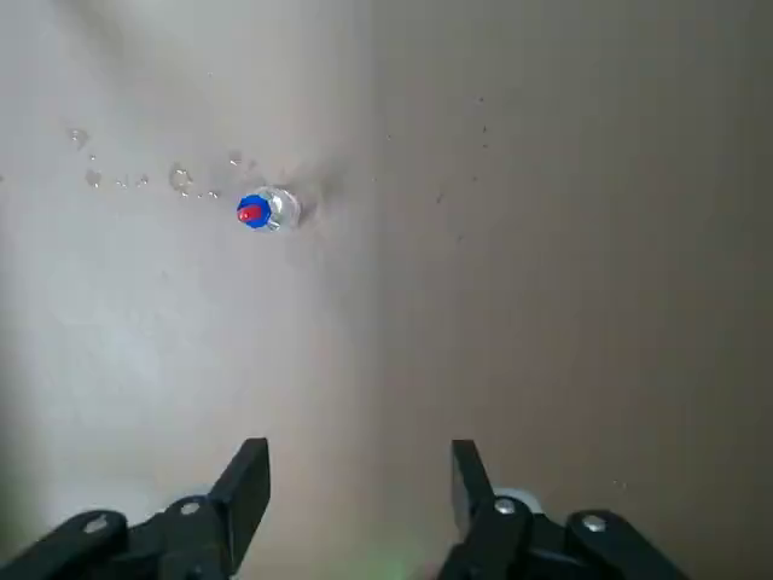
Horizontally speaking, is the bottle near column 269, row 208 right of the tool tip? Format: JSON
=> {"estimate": false}
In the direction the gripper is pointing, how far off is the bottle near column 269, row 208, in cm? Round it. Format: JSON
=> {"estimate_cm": 37}
